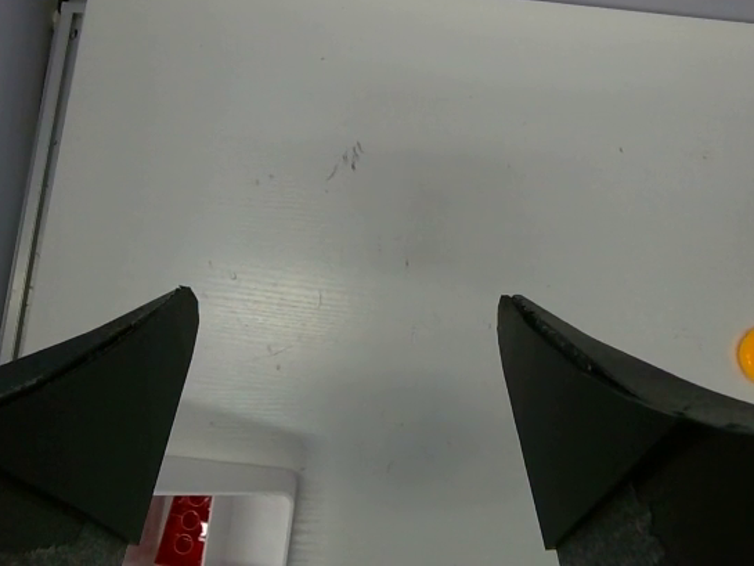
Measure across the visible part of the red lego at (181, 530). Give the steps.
Actual size ≈ 2.7 cm
Edges: (165, 528), (205, 534)
Apparent size = √((205 - 165)² + (534 - 528)²) = 40 px
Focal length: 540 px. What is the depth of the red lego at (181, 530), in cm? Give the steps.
Depth = focal length · actual size / apparent size = 540 · 2.7 / 40 = 36.5 cm
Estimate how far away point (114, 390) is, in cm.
10.3
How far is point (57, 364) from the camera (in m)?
0.091
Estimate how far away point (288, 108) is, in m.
0.475
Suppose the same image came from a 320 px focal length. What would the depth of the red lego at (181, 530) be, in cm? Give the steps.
Depth = focal length · actual size / apparent size = 320 · 2.7 / 40 = 21.6 cm
